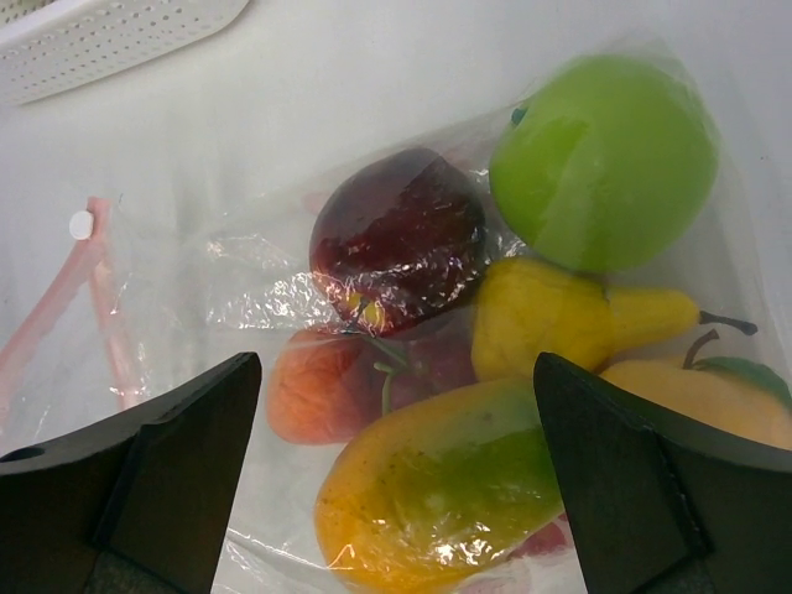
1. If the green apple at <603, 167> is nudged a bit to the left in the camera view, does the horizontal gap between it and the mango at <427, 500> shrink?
Yes.
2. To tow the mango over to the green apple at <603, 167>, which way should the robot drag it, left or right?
Right.
